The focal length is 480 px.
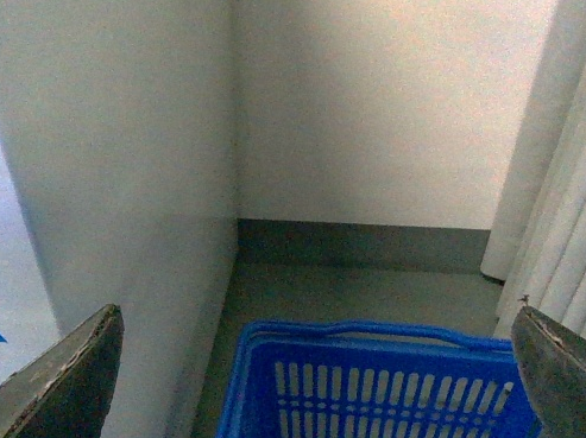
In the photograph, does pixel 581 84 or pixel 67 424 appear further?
pixel 581 84

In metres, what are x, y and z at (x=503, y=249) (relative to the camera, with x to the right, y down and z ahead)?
(0.368, 0.054, 0.840)

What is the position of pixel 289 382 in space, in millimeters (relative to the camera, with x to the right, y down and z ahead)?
(-4, 181, 524)

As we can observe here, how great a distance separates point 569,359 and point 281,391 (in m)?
0.497

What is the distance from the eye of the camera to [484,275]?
34.72 inches

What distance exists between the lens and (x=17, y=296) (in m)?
0.250

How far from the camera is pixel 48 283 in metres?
0.250

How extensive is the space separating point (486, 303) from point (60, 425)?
83.6 centimetres

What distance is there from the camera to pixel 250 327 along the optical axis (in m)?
0.474

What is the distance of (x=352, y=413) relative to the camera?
54.1cm

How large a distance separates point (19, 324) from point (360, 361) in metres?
0.323

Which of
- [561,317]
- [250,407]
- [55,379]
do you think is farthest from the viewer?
[561,317]

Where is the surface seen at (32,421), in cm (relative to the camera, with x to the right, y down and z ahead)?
(-3.8, 3.0, 6.8)

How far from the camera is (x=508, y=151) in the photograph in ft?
2.500

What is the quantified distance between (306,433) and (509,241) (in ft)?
1.614

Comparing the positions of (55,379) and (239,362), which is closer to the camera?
(55,379)

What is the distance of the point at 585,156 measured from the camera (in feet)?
1.824

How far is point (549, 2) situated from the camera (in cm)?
63.7

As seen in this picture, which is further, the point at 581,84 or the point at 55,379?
the point at 581,84

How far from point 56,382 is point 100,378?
15 millimetres

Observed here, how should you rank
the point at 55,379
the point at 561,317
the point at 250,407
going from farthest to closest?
the point at 561,317 → the point at 250,407 → the point at 55,379

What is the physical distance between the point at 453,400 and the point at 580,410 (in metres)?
0.518

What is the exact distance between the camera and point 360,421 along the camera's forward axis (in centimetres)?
56.8
